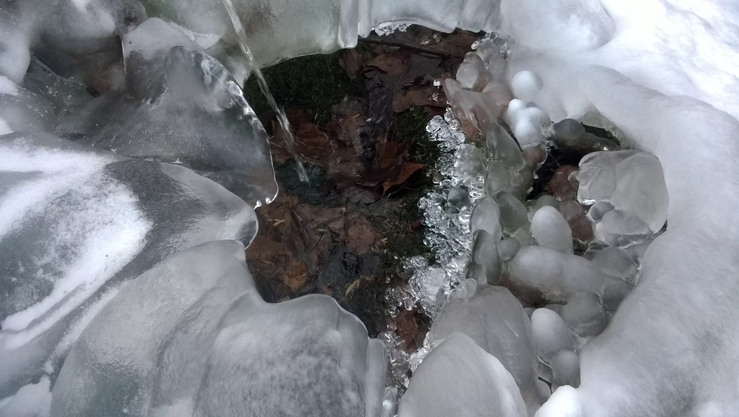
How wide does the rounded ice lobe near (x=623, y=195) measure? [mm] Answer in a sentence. The real width of the rounded ice lobe near (x=623, y=195) is roughly 116 millimeters.
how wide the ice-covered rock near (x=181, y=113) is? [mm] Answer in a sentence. The real-world width of the ice-covered rock near (x=181, y=113) is close to 264 millimeters.
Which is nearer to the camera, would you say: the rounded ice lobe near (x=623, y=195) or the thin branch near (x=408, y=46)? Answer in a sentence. Depth-wise, of the rounded ice lobe near (x=623, y=195) and the thin branch near (x=408, y=46), the nearer is the rounded ice lobe.
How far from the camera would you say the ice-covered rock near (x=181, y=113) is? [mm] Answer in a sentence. The ice-covered rock near (x=181, y=113) lies at roughly 748 millimeters from the camera.
